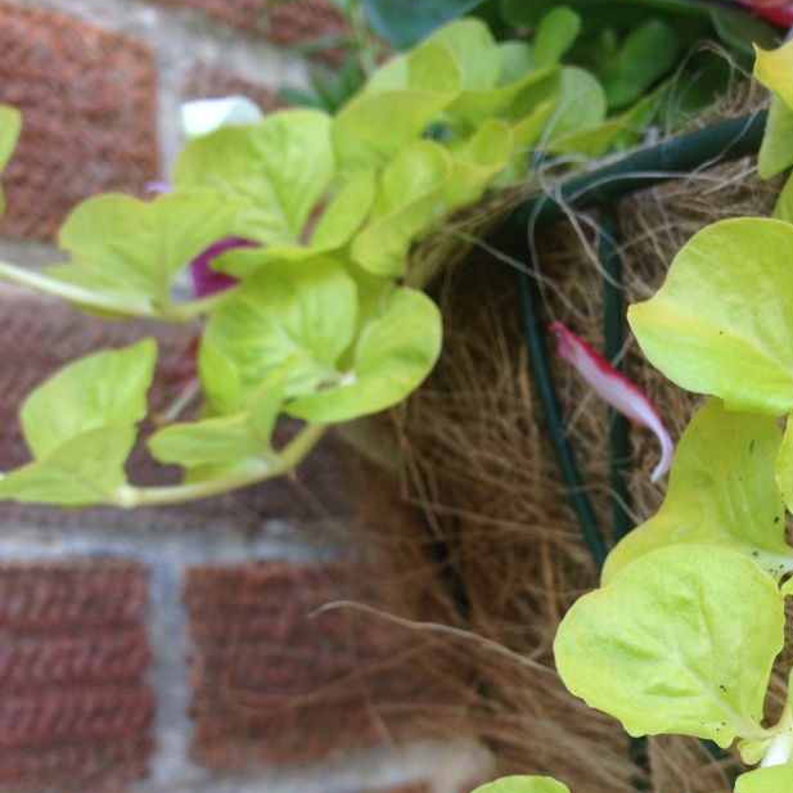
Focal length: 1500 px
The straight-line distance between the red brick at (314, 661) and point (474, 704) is 7.1 centimetres.
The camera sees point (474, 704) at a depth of 55.4 centimetres.
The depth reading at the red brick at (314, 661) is 58.4 centimetres.
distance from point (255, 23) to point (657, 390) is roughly 28.2 centimetres
